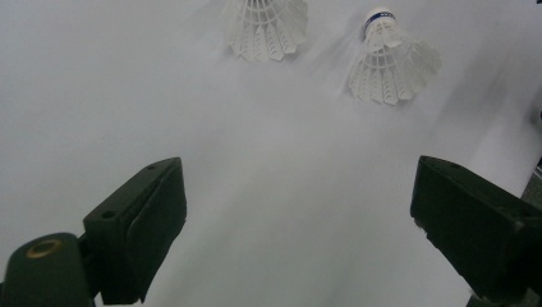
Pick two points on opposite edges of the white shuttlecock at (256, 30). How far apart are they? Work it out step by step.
Physical span: about 6.0 cm
Edges: (226, 30), (304, 30)
Span in the image = 304 - 226 = 78 px
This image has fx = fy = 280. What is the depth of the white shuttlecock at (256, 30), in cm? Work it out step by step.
Distance from the camera = focal length * physical span / span in the image = 280 * 6.0 / 78 = 21.5 cm
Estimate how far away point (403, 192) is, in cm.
22.1
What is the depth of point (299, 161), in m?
0.208
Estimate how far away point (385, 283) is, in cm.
20.1
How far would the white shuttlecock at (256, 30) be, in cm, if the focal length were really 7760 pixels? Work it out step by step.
Distance from the camera = focal length * physical span / span in the image = 7760 * 6.0 / 78 = 596.9 cm
